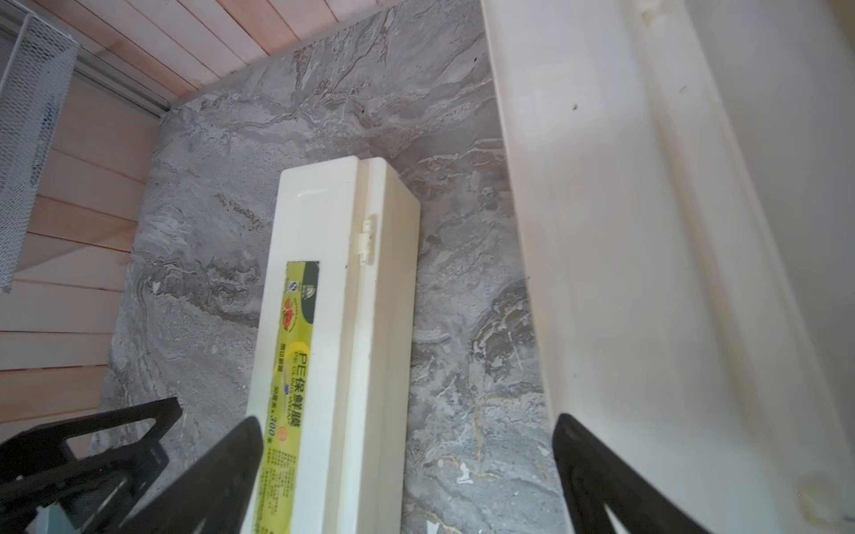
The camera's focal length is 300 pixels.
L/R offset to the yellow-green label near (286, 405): 3.2 in left.
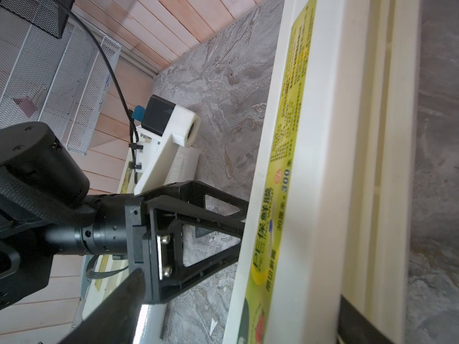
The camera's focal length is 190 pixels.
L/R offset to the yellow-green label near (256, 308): 0.6 in right.
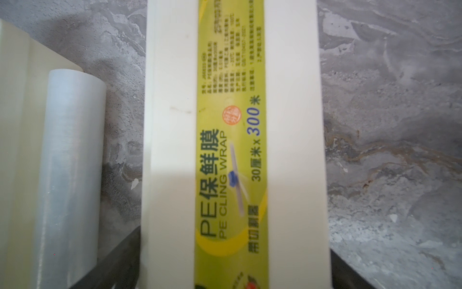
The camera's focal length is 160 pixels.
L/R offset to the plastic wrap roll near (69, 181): 5.7 in left.
